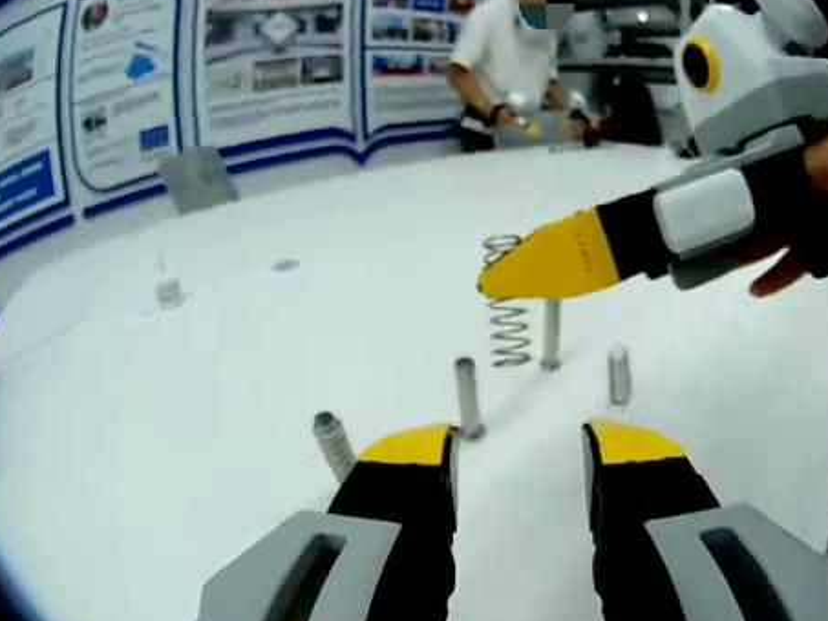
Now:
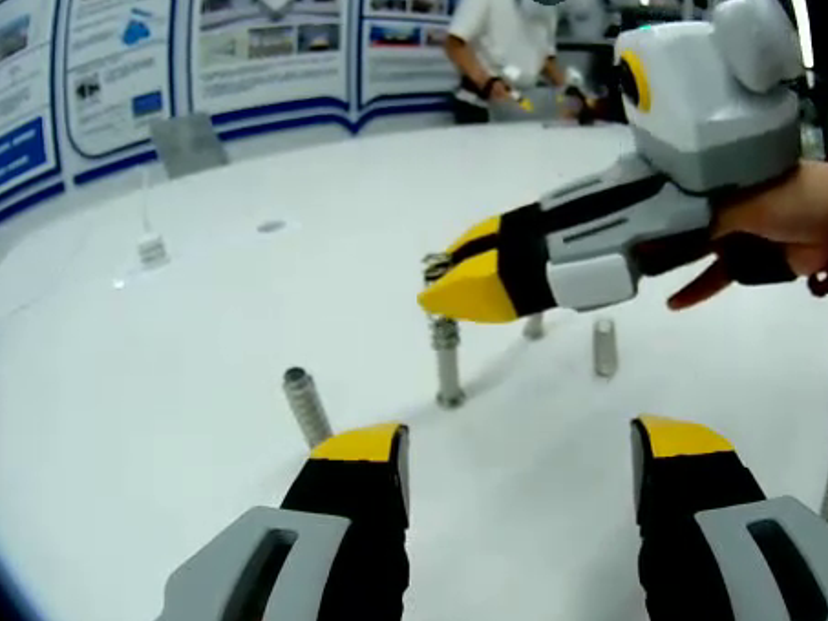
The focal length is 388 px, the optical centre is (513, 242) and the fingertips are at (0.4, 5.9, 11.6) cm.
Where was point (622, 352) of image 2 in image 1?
[636, 378]
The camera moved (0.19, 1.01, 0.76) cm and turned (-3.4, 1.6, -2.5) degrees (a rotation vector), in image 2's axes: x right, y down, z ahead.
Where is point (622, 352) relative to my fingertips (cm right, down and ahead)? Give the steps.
In image 1: (636, 378)
Lens distortion: small
Corrected for the turn = (636, 378) rotated by (3.4, -1.6, 2.5) degrees = (617, 356)
Disparity in x = 617 - 622 = -5 px, too small to triangulate
Estimated depth ~ 26.4 cm
Right of the camera ~ 7.9 cm
Down from the camera ~ 7.9 cm
From the fingertips = (right, down, depth) - fingertips = (7.9, 7.9, 26.4) - (0.4, 5.9, 11.6) = (7.5, 2.0, 14.8) cm
Between the fingers? no
